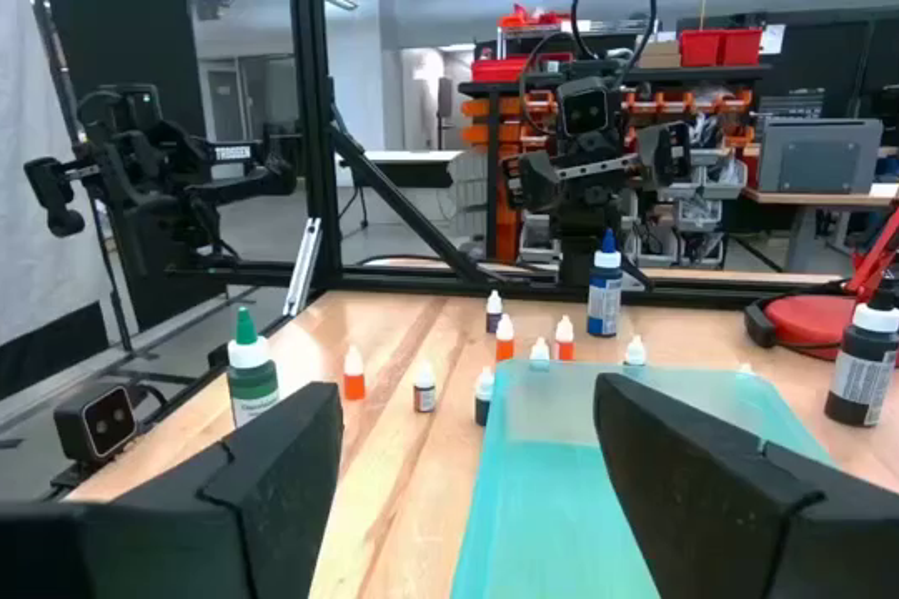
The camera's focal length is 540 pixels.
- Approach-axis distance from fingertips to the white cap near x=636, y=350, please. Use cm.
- 35.2 cm
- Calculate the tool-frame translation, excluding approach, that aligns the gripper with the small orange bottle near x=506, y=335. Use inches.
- right by 3.2 in, then down by 6.6 in
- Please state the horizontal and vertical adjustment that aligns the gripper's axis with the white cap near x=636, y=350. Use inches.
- right by 7.5 in, then down by 6.3 in
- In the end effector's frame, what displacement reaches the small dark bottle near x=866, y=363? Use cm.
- right by 33.3 cm, then down by 13.1 cm, then forward by 27.1 cm
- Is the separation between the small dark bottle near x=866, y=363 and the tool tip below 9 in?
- no
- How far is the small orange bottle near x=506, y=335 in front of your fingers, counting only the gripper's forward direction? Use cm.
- 40.6 cm
